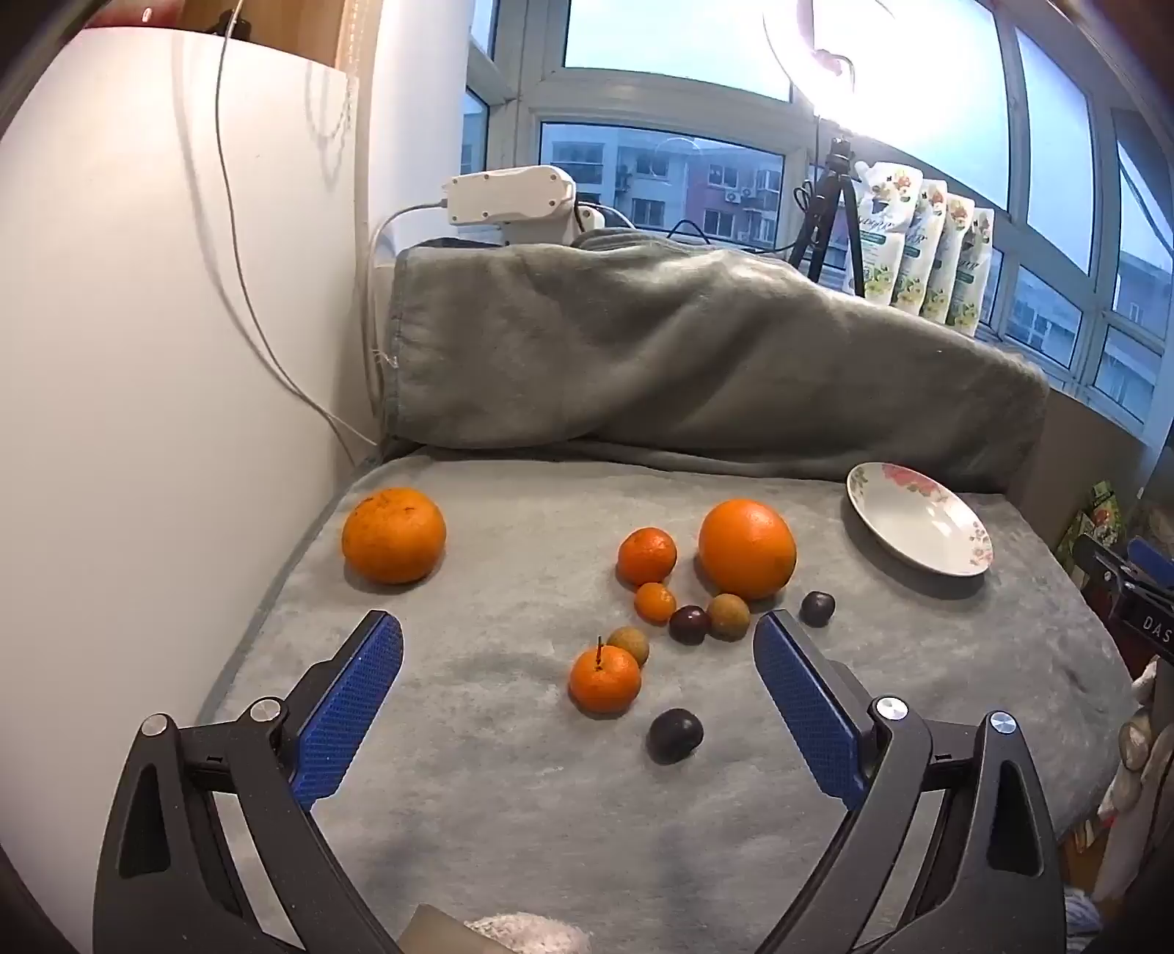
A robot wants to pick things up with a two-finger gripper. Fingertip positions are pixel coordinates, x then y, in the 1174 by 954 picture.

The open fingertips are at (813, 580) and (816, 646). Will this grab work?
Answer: Yes

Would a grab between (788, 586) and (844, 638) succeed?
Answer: No

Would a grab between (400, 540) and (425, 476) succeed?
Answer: No

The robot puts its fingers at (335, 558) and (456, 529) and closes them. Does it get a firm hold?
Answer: Yes

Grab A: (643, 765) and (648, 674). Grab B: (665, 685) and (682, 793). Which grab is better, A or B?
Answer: B

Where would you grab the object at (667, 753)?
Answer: [[673, 693], [674, 782]]

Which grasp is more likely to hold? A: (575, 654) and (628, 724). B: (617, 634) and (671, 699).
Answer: A

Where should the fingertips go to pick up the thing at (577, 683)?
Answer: [[552, 676], [657, 696]]

